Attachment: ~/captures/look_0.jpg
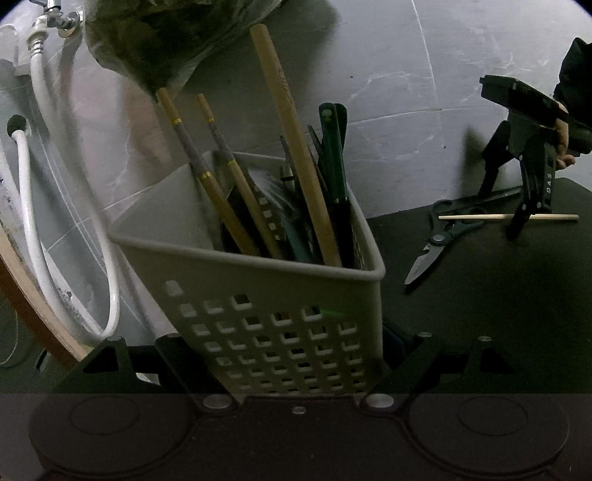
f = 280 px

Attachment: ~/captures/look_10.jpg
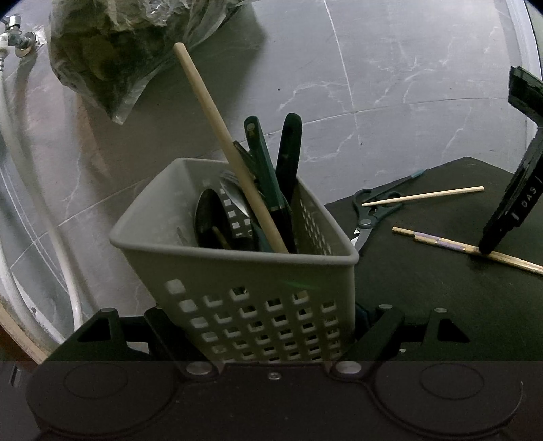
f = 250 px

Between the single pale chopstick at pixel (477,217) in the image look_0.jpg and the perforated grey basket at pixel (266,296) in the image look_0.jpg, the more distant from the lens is the single pale chopstick.
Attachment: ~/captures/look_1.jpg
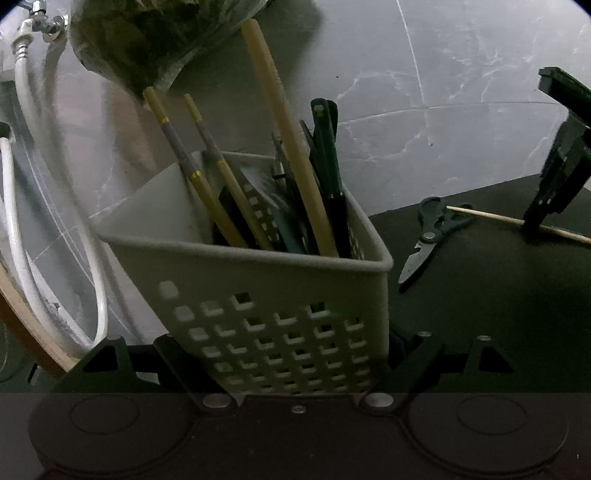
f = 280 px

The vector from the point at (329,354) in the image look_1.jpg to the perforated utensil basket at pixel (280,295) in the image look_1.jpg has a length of 3 cm.
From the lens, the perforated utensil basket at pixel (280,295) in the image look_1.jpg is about 8 cm away.
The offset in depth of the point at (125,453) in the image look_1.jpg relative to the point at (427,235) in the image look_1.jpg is -25 cm.
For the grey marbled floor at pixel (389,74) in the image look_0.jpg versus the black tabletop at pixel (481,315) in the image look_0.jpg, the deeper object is the grey marbled floor.
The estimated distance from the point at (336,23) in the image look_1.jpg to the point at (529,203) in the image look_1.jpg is 37 cm.
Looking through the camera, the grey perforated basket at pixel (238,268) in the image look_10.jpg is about 8 cm away.
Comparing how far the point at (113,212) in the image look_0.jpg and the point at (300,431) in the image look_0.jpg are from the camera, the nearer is the point at (300,431) in the image look_0.jpg.
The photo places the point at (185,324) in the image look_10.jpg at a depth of 9 cm.
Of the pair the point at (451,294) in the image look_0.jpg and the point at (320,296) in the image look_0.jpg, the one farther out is the point at (451,294) in the image look_0.jpg.
